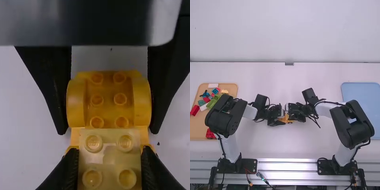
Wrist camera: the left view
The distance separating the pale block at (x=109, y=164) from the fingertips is 0.1in.
